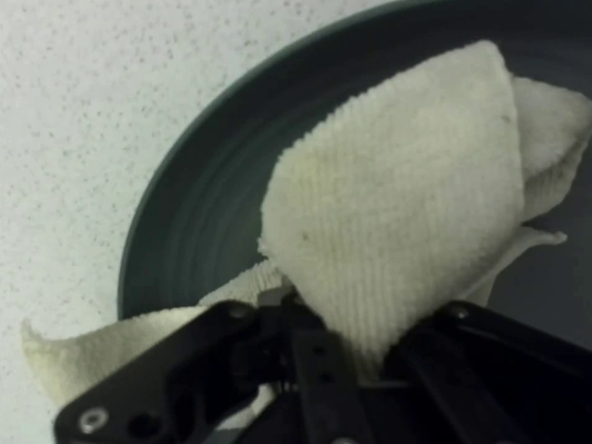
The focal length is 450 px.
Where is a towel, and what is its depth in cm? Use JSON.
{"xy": [410, 185], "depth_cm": 11.6}
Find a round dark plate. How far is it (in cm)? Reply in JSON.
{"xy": [558, 37], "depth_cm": 14.0}
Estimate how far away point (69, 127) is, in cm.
20.1
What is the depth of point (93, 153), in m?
0.204
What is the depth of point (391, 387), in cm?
9.6
